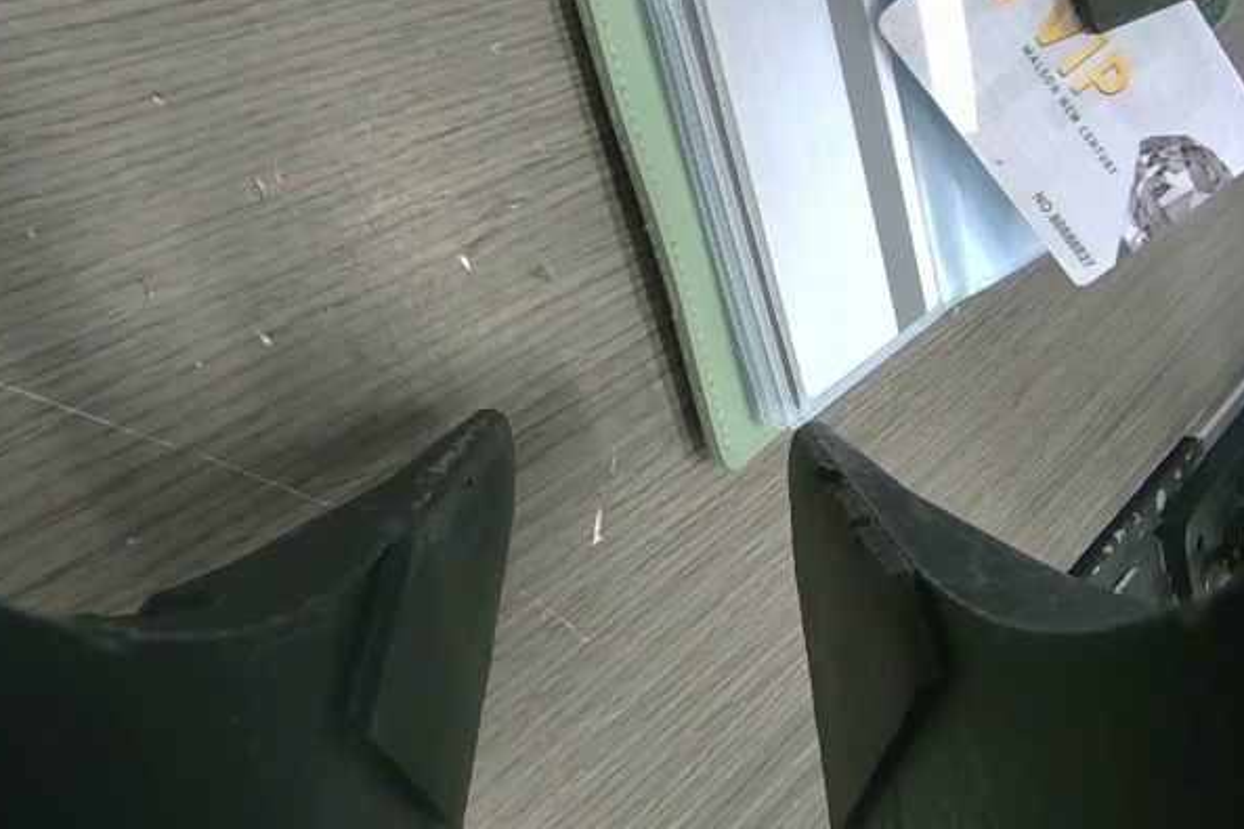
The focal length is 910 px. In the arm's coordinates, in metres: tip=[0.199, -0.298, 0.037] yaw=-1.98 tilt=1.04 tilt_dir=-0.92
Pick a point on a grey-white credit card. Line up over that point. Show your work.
Grey-white credit card: pixel (789, 5)
Going straight down, the gripper lands at: (565, 425)
Error right in the picture ≈ 0.041 m
Error up in the picture ≈ 0.081 m
Picture right, in the arm's axes = (cos(yaw), sin(yaw)) = (cos(-1.98), sin(-1.98)) = (-0.398, -0.917)
Picture up, in the arm's axes = (-sin(yaw), cos(yaw)) = (0.917, -0.398)
Move = error right × picture right + error up × picture up = 0.041 × (-0.398, -0.917) + 0.081 × (0.917, -0.398) = (0.058, -0.070) m
Target = tip + move = (0.199, -0.298) + (0.058, -0.070) = (0.257, -0.368) m
Length of the move = √(0.058² + (-0.070)²) = 0.091 m
Lined up to begin with (within 0.02 m)? 0.091 ≥ 0.02, so no
